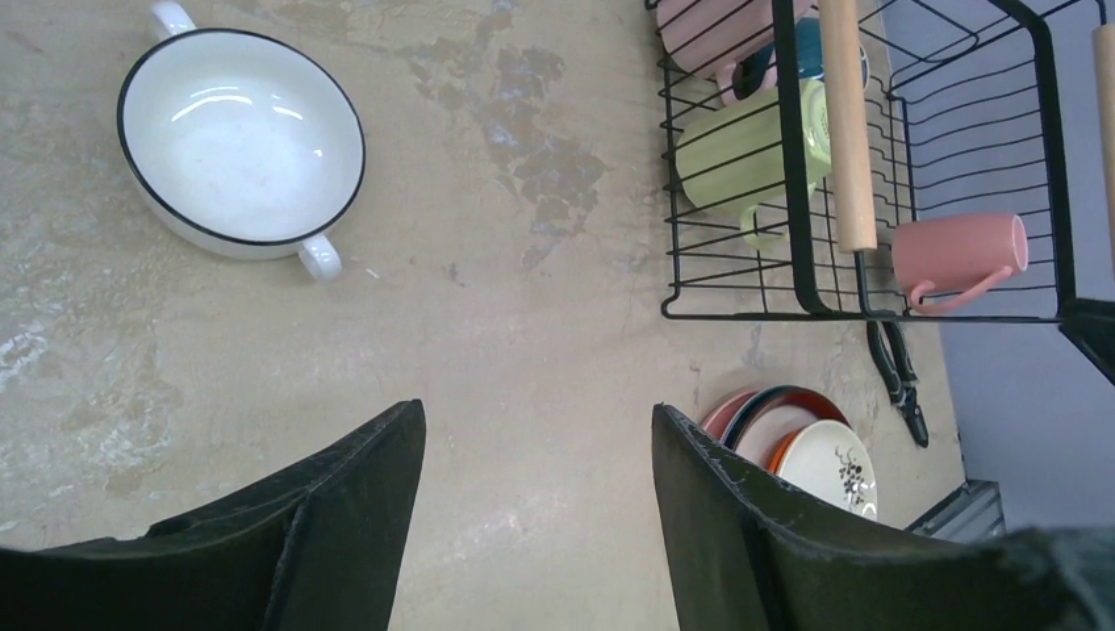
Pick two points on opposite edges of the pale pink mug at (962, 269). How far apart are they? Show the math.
Physical span ≈ 8.6 cm
Opposite edges: (954, 218), (968, 301)
Span in pixels = √((968 - 954)² + (301 - 218)²) = 84 px
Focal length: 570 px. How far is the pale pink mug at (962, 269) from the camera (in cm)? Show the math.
Depth = focal length · physical span / span in pixels = 570 · 8.6 / 84 = 58.4 cm
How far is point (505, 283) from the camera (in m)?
0.401
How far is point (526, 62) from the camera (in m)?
0.426
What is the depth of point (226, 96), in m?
0.300
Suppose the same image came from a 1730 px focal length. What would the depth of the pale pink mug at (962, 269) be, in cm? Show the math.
Depth = focal length · physical span / span in pixels = 1730 · 8.6 / 84 = 177.1 cm
